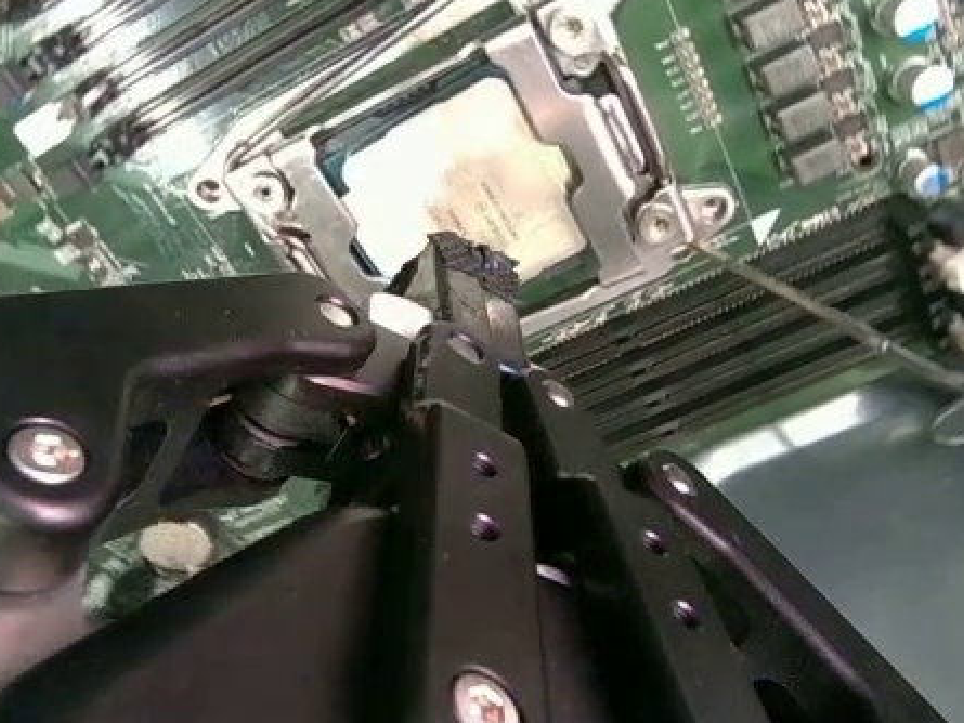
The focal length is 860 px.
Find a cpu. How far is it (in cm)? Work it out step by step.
Location: (456, 191)
Opposite edges: (368, 254), (560, 149)
Size in the image = √((560 − 368)² + (254 − 149)²) = 219 px
Physical size ≈ 4.6 cm
Depth = focal length × physical size / size in the image = 860 × 4.6 / 219 = 18.1 cm
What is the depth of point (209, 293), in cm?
10.1
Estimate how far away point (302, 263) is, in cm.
19.5
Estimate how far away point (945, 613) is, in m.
0.16
